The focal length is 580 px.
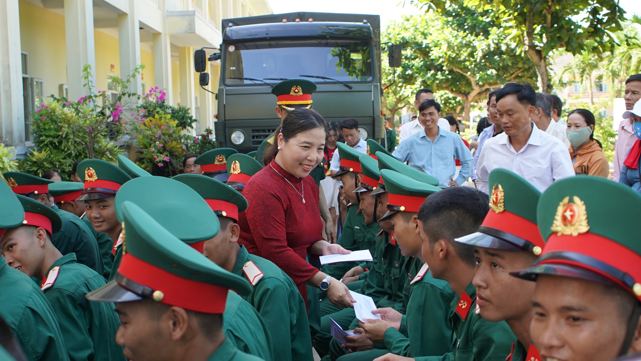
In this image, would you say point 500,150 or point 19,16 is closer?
point 500,150

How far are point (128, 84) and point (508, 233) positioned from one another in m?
12.1

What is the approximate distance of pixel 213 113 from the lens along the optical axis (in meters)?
21.0

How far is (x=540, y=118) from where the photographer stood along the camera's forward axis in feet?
19.5

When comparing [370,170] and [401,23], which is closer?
[370,170]

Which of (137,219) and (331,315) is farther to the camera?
(331,315)

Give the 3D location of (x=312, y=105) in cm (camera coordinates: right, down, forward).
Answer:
(-11, -102, 788)

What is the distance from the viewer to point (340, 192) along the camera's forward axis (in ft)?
24.0

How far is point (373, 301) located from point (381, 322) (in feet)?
1.38

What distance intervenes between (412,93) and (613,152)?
8880 mm

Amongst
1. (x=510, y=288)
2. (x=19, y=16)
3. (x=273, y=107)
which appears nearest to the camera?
(x=510, y=288)

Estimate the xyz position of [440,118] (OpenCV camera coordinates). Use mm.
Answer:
(1718, -894, 8421)

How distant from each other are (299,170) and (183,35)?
13400 mm

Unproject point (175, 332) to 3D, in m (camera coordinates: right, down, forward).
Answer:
(-0.39, 0.42, 1.58)

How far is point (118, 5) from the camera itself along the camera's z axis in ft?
39.0

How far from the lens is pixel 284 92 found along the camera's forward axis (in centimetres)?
548

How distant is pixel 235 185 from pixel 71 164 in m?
4.87

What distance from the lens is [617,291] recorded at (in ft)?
4.72

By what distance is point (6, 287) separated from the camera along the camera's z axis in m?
2.30

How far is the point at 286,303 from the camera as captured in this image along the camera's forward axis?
2710 millimetres

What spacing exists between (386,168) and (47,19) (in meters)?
10.0

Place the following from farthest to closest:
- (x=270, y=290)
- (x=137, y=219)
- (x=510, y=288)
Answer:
1. (x=270, y=290)
2. (x=510, y=288)
3. (x=137, y=219)

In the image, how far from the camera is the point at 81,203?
5.00 metres
